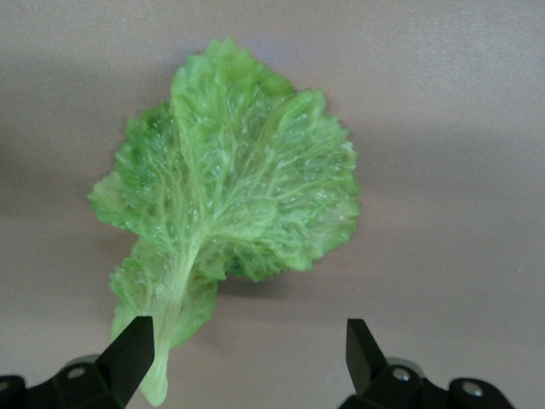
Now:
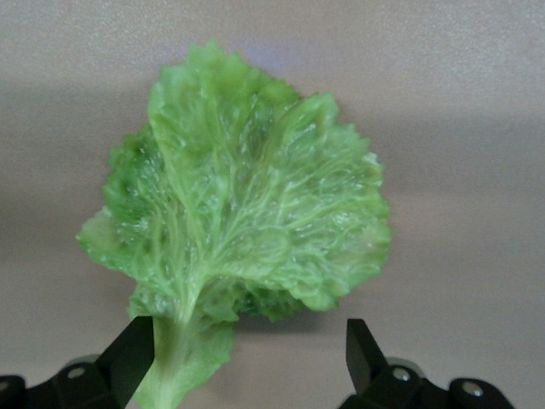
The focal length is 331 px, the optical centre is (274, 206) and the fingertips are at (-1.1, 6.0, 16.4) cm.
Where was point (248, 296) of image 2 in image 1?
[235, 259]
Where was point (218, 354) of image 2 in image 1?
[203, 312]
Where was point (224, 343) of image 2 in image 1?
[209, 303]
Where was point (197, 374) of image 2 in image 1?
[184, 331]
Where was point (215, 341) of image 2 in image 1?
[202, 300]
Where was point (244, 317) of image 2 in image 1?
[230, 277]
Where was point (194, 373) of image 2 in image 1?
[181, 330]
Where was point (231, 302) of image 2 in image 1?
[221, 264]
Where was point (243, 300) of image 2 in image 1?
[230, 263]
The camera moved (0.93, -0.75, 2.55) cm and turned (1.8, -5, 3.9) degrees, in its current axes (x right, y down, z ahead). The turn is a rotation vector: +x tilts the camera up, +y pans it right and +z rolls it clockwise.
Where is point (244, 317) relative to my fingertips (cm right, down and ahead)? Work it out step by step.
Match in image 1: (230, 277)
Lens distortion: small
With the camera's turn undone = (230, 277) rotated by (-1.8, 5, -3.9) degrees = (264, 289)
Parallax in y = 289 - 317 = -28 px
Pixels from centre = 289 - 206 = 83 px
Depth = (focal length · move down - pixels from centre · move ahead) / parallax = (331 · (-0.75) - 83 · 2.55) / (-28) = (-248.25 - 211.65) / (-28) = -459.9 / (-28) = 16.4 cm
Right of the camera = (x - centre x) · depth / focal length = (244 - 274) · 16.4 / 331 = -1.5 cm
Down from the camera = (y - centre y) · depth / focal length = (317 - 206) · 16.4 / 331 = 5.5 cm
Offset = (right, down, depth) - fingertips = (-1.5, 5.5, 16.4) - (-1.1, 6.0, 16.4) = (-0.4, -0.5, 0.0) cm
Between the fingers? yes
